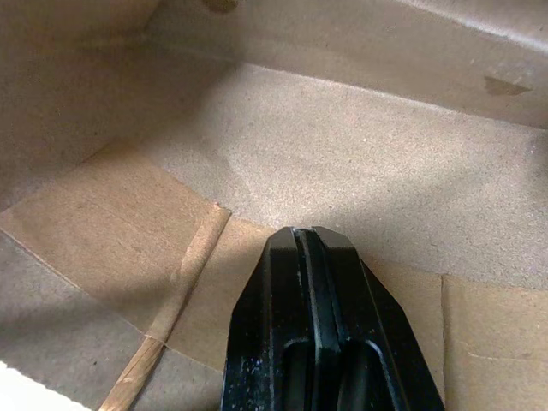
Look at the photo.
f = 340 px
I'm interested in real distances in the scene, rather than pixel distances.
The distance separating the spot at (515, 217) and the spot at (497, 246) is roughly 15 mm.
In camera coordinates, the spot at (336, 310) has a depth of 64 mm.
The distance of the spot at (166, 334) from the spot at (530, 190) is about 127 mm.
